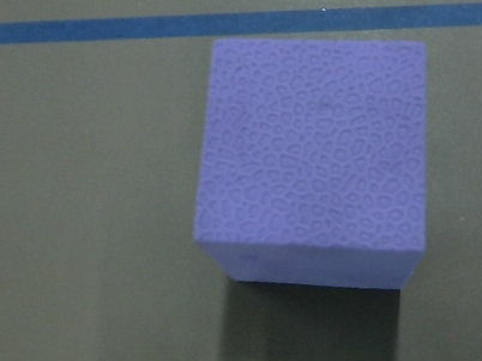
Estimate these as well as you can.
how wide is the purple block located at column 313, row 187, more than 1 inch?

Yes.

